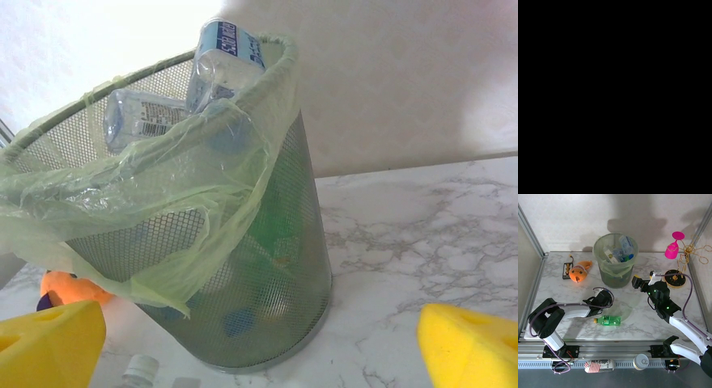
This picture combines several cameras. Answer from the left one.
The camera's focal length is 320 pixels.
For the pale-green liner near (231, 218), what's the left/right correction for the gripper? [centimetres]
left 1.9
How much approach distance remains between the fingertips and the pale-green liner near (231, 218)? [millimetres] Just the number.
106
